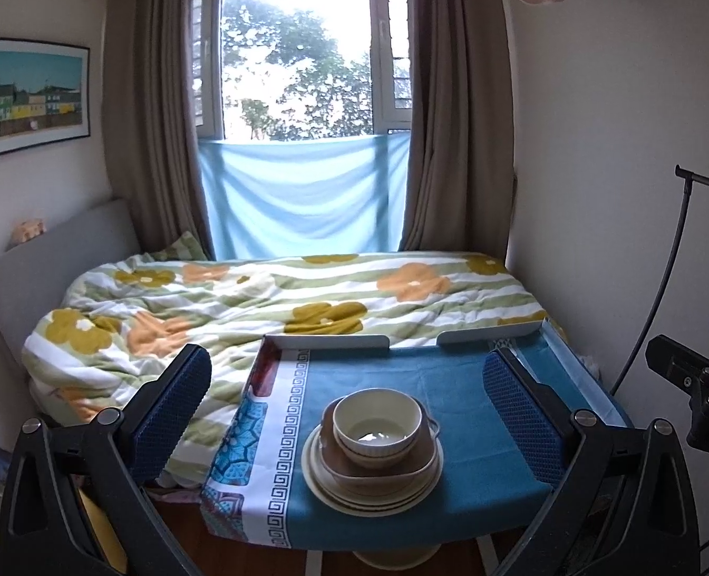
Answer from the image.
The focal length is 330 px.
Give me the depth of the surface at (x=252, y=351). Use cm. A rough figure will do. I'd say 94 cm.
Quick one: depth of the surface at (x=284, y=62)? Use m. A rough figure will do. Around 1.47 m.
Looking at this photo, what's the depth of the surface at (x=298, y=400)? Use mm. Approximately 550 mm.
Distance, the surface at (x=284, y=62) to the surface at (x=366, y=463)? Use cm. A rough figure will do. Looks like 189 cm.
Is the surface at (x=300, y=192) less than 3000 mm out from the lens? Yes.
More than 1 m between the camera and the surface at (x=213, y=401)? No.
